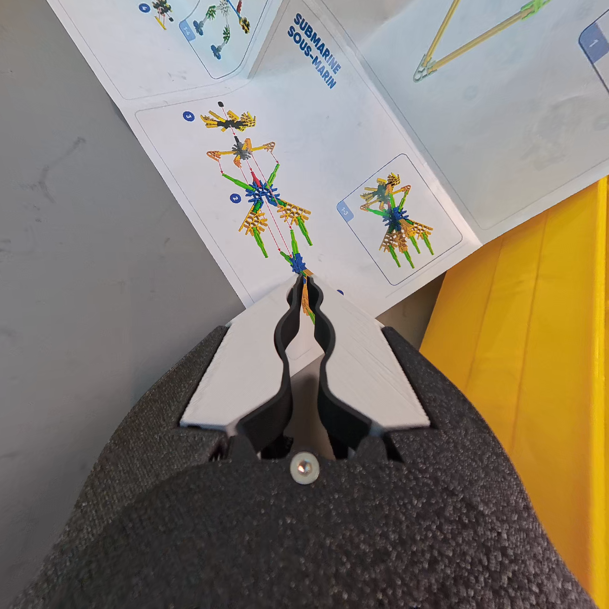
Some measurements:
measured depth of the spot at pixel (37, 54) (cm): 14.4
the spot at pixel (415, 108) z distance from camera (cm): 14.9
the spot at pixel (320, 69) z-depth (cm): 16.2
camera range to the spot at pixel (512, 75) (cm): 12.5
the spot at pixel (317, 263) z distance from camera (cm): 16.8
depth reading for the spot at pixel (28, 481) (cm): 10.2
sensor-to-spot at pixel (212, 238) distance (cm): 15.3
